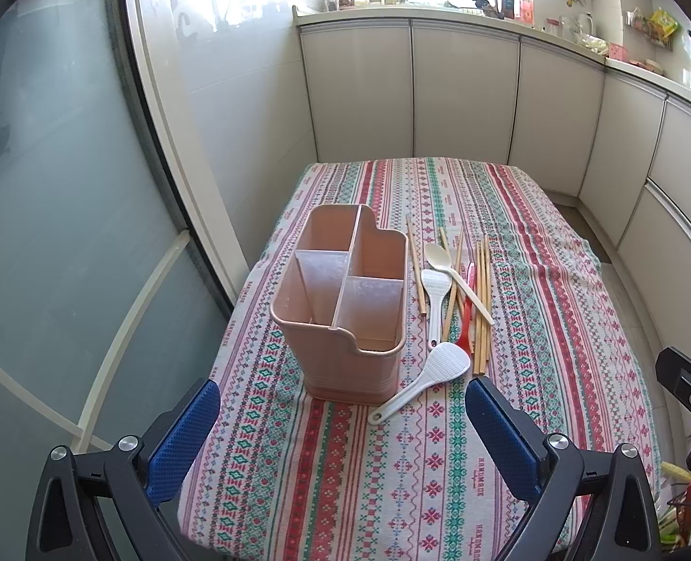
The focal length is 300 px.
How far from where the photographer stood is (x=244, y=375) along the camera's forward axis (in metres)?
0.318

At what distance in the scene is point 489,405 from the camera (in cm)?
8.2

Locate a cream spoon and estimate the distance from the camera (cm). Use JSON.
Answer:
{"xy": [457, 279], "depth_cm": 37.6}

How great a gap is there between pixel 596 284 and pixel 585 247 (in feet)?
0.356

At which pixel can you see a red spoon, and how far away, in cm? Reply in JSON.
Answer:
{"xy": [466, 322], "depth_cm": 33.8}

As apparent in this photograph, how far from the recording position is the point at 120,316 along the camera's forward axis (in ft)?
0.729

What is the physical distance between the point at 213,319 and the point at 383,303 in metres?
0.251

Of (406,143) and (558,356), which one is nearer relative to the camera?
(558,356)

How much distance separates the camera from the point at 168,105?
0.772 ft

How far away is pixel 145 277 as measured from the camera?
10.28 inches

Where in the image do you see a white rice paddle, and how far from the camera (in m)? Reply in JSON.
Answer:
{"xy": [426, 377], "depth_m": 0.295}

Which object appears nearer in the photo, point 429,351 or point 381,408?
point 381,408

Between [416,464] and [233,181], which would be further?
[233,181]

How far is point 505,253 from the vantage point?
0.434 metres

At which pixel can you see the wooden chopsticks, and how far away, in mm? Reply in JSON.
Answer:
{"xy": [482, 303], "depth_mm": 358}

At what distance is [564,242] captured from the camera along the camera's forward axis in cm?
43.6

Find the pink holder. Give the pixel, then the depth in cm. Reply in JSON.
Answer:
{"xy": [342, 303], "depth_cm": 20.9}

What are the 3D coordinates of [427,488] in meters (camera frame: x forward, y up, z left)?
(0.218, -0.193, -0.077)

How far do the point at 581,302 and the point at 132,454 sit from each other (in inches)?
20.08

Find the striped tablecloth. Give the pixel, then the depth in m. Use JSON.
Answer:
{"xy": [557, 303], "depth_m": 0.349}

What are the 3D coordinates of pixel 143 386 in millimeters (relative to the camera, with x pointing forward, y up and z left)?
(243, -110, 214)

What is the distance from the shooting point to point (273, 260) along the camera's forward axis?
0.454m

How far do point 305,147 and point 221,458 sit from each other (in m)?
1.034
